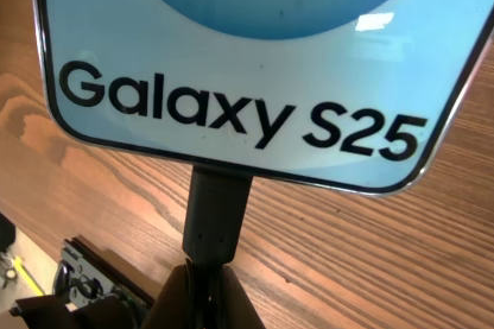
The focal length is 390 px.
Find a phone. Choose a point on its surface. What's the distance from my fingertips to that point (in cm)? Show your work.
Where the fingertips would meet: at (203, 283), depth ~ 9.5 cm
Phone: at (264, 52), depth ~ 5.8 cm
Ahead = object depth - fingertip depth = 5.8 - 9.5 = -3.7 cm
Right of the fingertips ~ 0.9 cm
Down from the fingertips ~ -4.8 cm
Distance = sqrt(ahead**2 + right**2 + down**2) = sqrt((-3.7)**2 + 0.9**2 + (-4.8)**2) = 6.1 cm
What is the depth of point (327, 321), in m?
0.337
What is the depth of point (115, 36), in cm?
6.1
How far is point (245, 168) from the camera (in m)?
0.068
